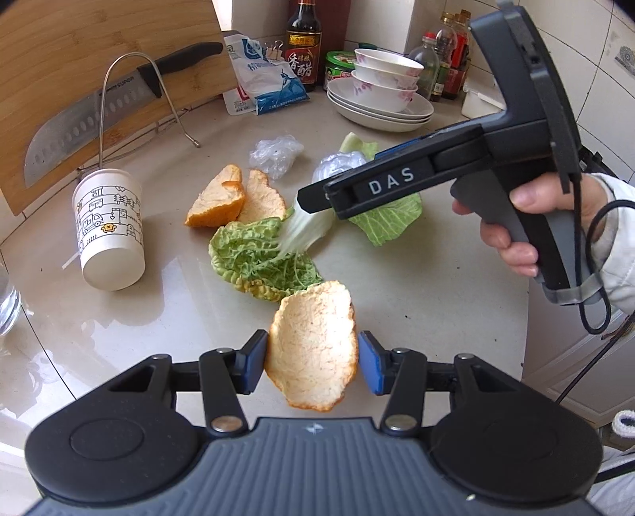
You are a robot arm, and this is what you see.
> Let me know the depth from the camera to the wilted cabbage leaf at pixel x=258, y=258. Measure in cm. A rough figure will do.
21
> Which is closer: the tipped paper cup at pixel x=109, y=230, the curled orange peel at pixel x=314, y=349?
curled orange peel
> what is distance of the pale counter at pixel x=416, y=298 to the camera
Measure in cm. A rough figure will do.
23
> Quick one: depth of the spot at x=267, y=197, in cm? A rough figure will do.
26
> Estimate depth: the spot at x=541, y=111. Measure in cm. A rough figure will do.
8
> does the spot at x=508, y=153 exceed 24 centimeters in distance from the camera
No
